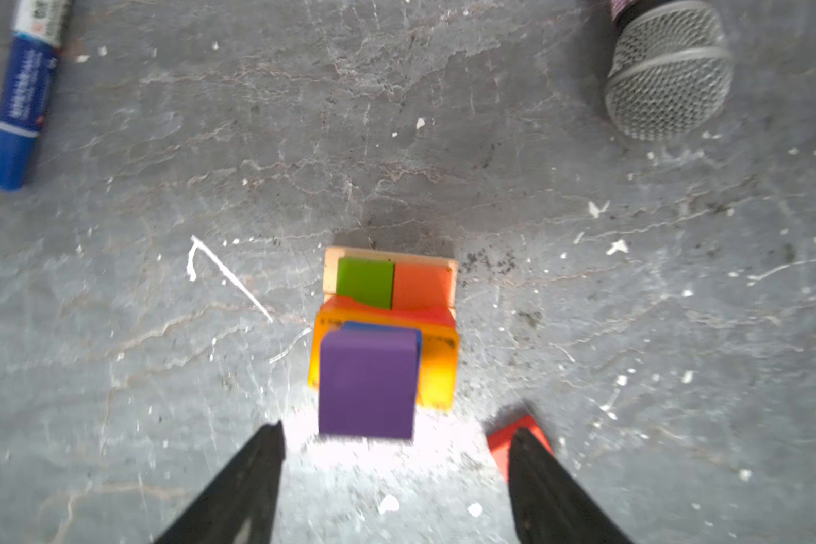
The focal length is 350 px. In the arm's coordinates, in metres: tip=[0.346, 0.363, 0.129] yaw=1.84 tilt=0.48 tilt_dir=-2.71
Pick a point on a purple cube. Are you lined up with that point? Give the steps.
Purple cube: at (367, 384)
Where the gripper would land: (394, 422)
Gap right in the image ≈ -0.008 m
Gap up in the image ≈ 0.011 m
Image right, in the arm's axes = (cos(yaw), sin(yaw)) = (cos(1.84), sin(1.84)) = (-0.266, 0.964)
Image up, in the arm's axes = (-sin(yaw), cos(yaw)) = (-0.964, -0.266)
Move = gap right × image right + gap up × image up = -0.008 × (-0.266, 0.964) + 0.011 × (-0.964, -0.266) = (-0.008, -0.011) m
New position = tip + move = (0.346, 0.363) + (-0.008, -0.011) = (0.338, 0.352) m
Distance to move = √((-0.008)² + (-0.011)²) = 0.014 m
Lined up (within 0.02 m)? 0.014 < 0.02, so yes
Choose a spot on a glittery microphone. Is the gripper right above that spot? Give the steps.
Glittery microphone: at (666, 51)
Where the gripper would land: (394, 422)
Gap right in the image ≈ 0.116 m
Gap up in the image ≈ 0.130 m
Image right, in the arm's axes = (cos(yaw), sin(yaw)) = (cos(1.84), sin(1.84)) = (-0.266, 0.964)
Image up, in the arm's axes = (-sin(yaw), cos(yaw)) = (-0.964, -0.266)
Move = gap right × image right + gap up × image up = 0.116 × (-0.266, 0.964) + 0.130 × (-0.964, -0.266) = (-0.156, 0.077) m
New position = tip + move = (0.346, 0.363) + (-0.156, 0.077) = (0.190, 0.440) m
Distance to move = √((-0.156)² + 0.077²) = 0.174 m
Lined up (within 0.02 m)? 0.174 ≥ 0.02, so no
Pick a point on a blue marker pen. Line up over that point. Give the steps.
Blue marker pen: at (27, 79)
Where the gripper would land: (394, 422)
Gap right in the image ≈ -0.223 m
Gap up in the image ≈ 0.142 m
Image right, in the arm's axes = (cos(yaw), sin(yaw)) = (cos(1.84), sin(1.84)) = (-0.266, 0.964)
Image up, in the arm's axes = (-sin(yaw), cos(yaw)) = (-0.964, -0.266)
Move = gap right × image right + gap up × image up = -0.223 × (-0.266, 0.964) + 0.142 × (-0.964, -0.266) = (-0.078, -0.253) m
New position = tip + move = (0.346, 0.363) + (-0.078, -0.253) = (0.268, 0.110) m
Distance to move = √((-0.078)² + (-0.253)²) = 0.265 m
Lined up already (within 0.02 m)? 0.265 ≥ 0.02, so no
